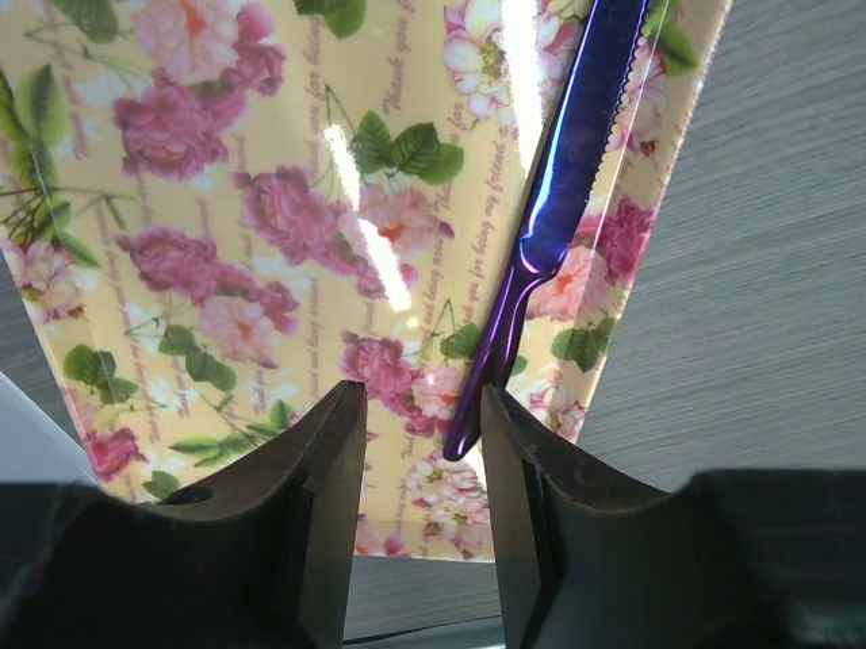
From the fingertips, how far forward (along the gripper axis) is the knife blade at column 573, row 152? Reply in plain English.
Moving straight along its axis, the tool tip reaches the level of the knife blade at column 573, row 152 after 6.6 cm.

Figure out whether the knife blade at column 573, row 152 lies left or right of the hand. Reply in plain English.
The side of the gripper that the knife blade at column 573, row 152 is on is the right.

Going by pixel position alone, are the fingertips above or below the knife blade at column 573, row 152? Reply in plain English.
In the photo, the fingertips are below the knife blade at column 573, row 152.

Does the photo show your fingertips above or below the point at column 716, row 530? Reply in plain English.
In the photo, the fingertips are above the point at column 716, row 530.

